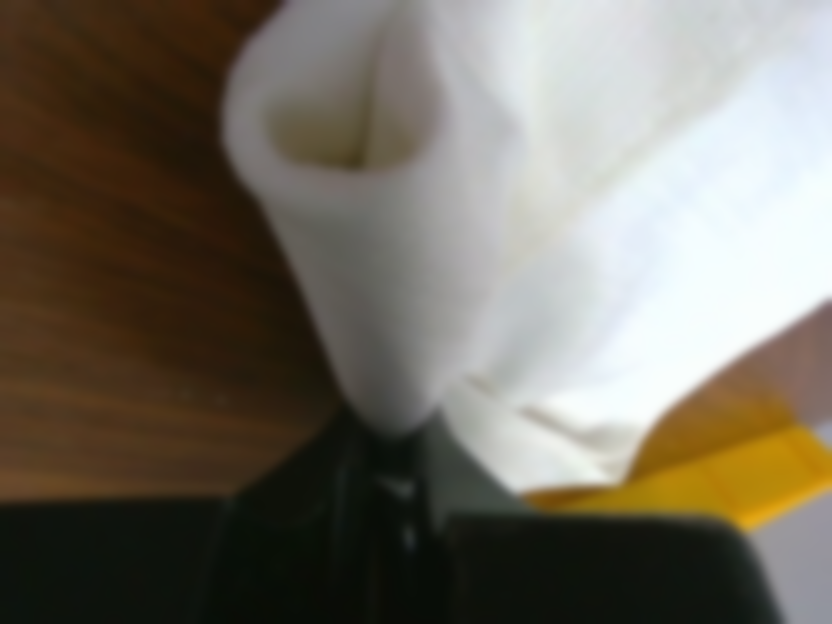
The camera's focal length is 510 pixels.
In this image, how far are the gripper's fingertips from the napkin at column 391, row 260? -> 7.0 centimetres
